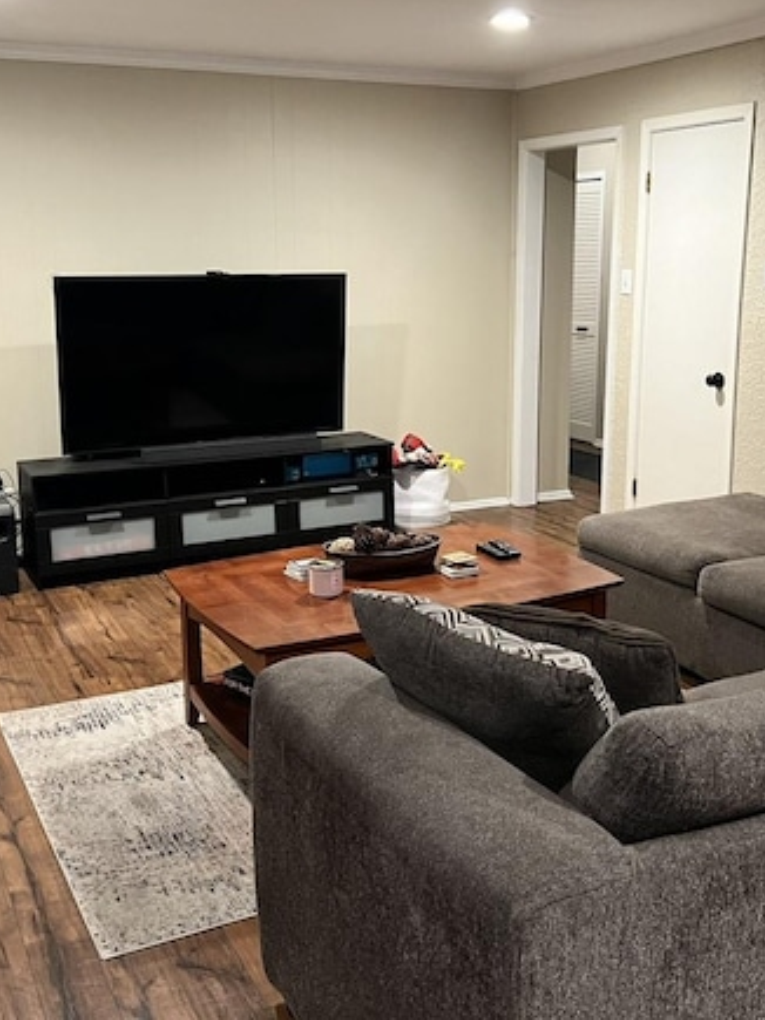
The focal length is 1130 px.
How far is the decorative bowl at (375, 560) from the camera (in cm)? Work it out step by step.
Edges: (325, 553), (439, 549)
Actual size ≈ 34.7 cm
Apparent size = sqrt((439 - 325)^2 + (553 - 549)^2) = 114 px
Depth = focal length * actual size / apparent size = 1130 * 34.7 / 114 = 344.0 cm
